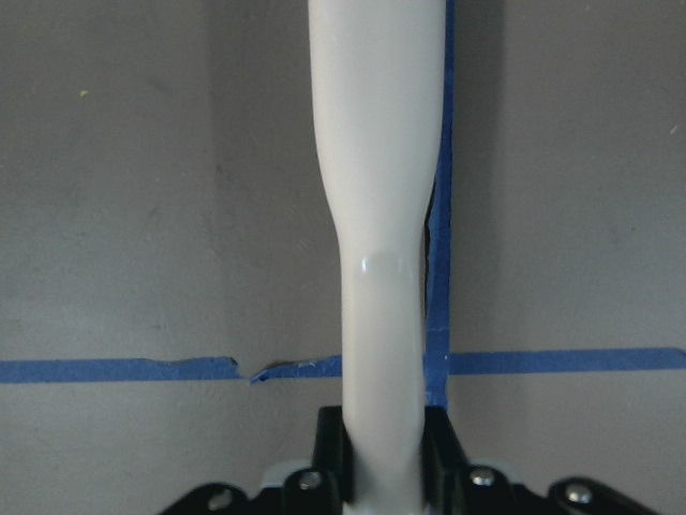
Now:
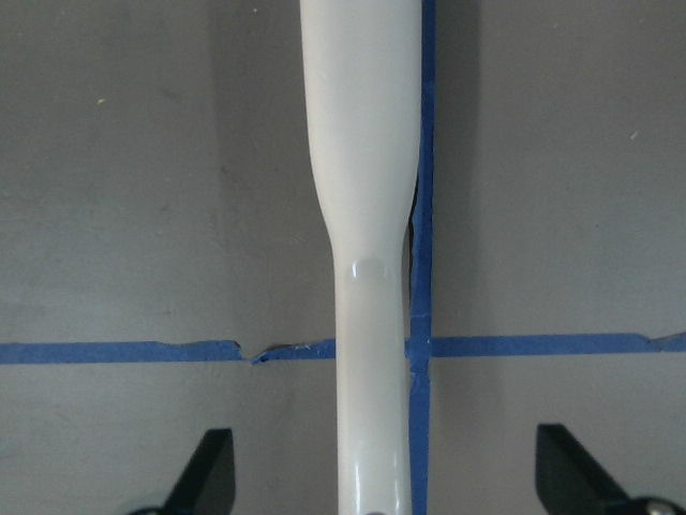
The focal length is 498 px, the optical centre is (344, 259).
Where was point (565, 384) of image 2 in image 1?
[596, 405]
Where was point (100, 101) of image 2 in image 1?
[82, 93]
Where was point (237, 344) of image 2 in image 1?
[234, 362]
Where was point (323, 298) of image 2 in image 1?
[329, 310]
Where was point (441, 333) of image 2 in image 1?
[460, 348]
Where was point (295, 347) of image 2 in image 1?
[298, 364]
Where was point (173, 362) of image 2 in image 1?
[163, 381]
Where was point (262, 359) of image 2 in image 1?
[261, 378]
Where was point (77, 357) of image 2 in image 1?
[58, 376]
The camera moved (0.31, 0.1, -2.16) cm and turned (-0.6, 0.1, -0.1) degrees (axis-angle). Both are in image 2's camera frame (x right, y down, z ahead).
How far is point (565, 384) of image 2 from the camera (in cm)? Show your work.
Match in image 1: (596, 405)
Lens distortion: small
Corrected for the turn = (596, 405) rotated by (0.6, -0.1, 0.1) degrees = (594, 400)
Shift in x = 594 - 565 = 29 px
Pixels from centre = 594 - 344 = 250 px
Depth = (focal length · move right - pixels from centre · move ahead) / shift = (498 · 0.31 - 250 · (-2.16)) / 29 = (154.38 - (-540)) / 29 = 694.38 / 29 = 23.9 cm
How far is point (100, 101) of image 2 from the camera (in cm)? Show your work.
Match in image 1: (82, 93)
Lens distortion: small
Corrected for the turn = (82, 93) rotated by (0.6, -0.1, 0.1) degrees = (80, 87)
Shift in x = 80 - 100 = -20 px
Pixels from centre = 80 - 344 = -264 px
Depth = (focal length · move right - pixels from centre · move ahead) / shift = (498 · 0.31 - (-264) · (-2.16)) / (-20) = (154.38 - 570.24) / (-20) = -415.86 / (-20) = 20.8 cm
